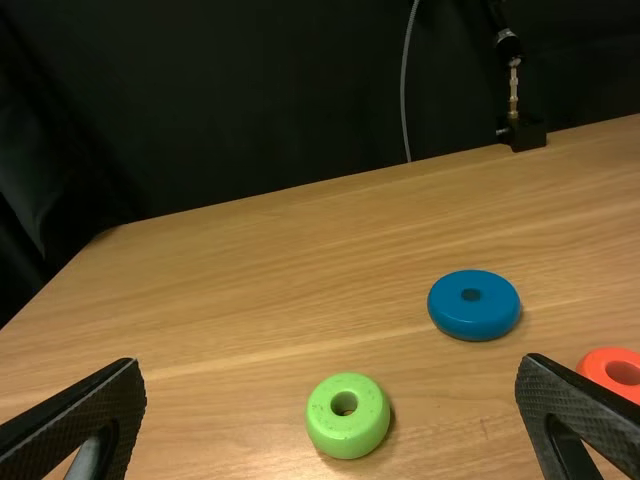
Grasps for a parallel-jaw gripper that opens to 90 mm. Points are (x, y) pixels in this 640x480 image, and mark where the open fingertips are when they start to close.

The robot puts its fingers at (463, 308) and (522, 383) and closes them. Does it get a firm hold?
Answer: No

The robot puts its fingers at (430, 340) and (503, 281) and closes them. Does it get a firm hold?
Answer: Yes

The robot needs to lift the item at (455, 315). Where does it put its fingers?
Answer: [[414, 309], [535, 311]]

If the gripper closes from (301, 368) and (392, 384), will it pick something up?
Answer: No

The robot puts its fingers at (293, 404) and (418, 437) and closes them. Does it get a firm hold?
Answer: Yes

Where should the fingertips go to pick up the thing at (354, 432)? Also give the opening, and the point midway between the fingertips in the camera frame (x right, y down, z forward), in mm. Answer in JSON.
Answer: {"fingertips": [[292, 440], [406, 403]], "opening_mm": 74, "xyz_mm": [16, 114, 241]}

